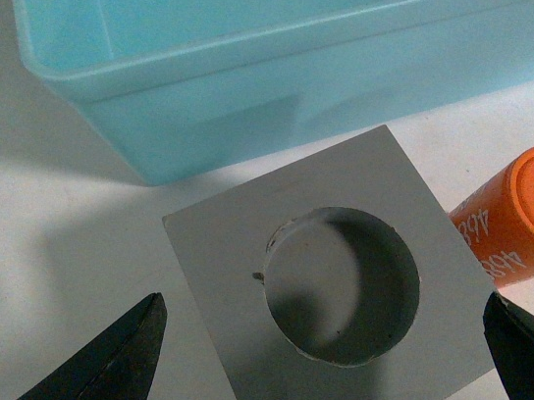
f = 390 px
[request] From the camera's point of view, which way should the gripper move to get away from the orange cylinder @ column 533, row 214, left or right?
[reply] left
[request] If you ran np.fliplr on the photo, which side would the orange cylinder @ column 533, row 214 appear on, right or left?
[reply] left
[request] If a hook dragged the round-recess cube @ column 400, row 203 horizontally until it reached the nearer side edge of the picture, would it move right or left?
[reply] right
